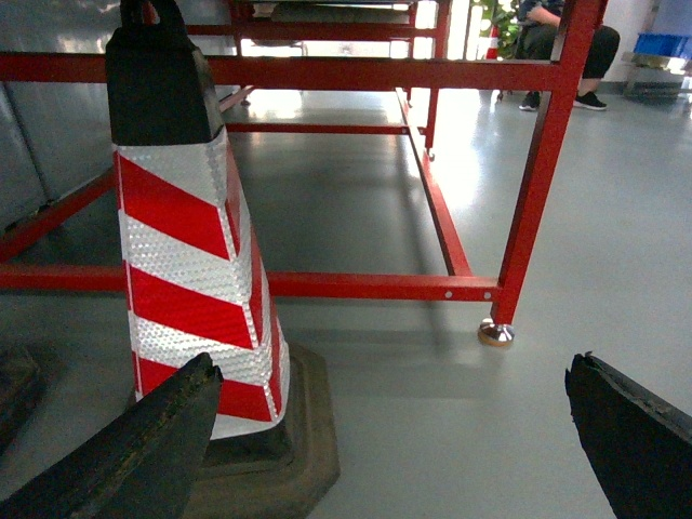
1. does pixel (78, 477) sit further than 1.9 in away from the lens
(a) No (b) Yes
(b)
2. Which is the closer of the two, pixel (453, 350) or pixel (122, 78)?
(a) pixel (122, 78) (b) pixel (453, 350)
(a)
3. Distance of pixel (198, 341) from the lens?
(a) 5 in (b) 22 in (c) 10 in
(b)
